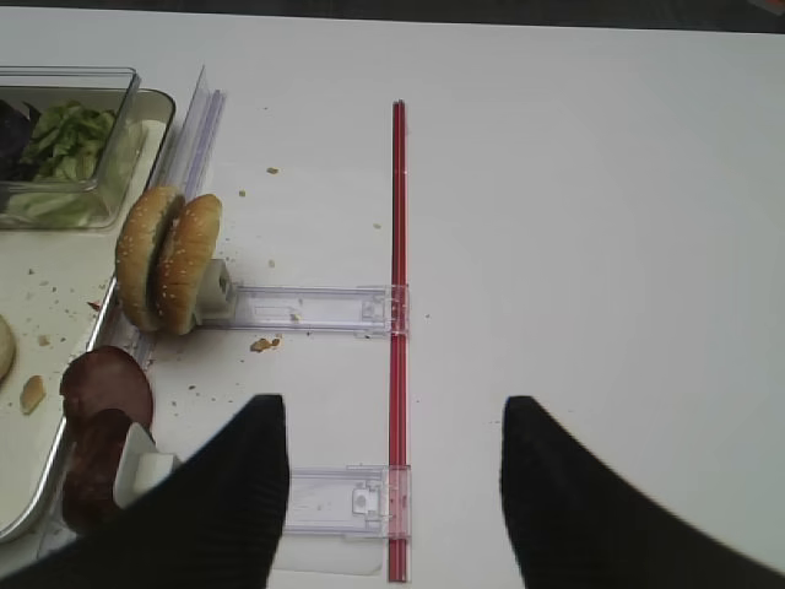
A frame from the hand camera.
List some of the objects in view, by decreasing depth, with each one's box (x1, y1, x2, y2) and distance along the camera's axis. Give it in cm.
clear plastic dispenser rail: [158, 66, 226, 200], 48.4 cm
clear plastic container: [0, 67, 144, 229], 47.3 cm
green lettuce: [20, 101, 115, 182], 45.4 cm
white tray: [0, 91, 174, 542], 41.0 cm
clear plastic dispenser rail: [200, 286, 407, 337], 40.9 cm
red strip: [388, 101, 408, 583], 36.7 cm
clear plastic dispenser rail: [38, 466, 410, 558], 33.2 cm

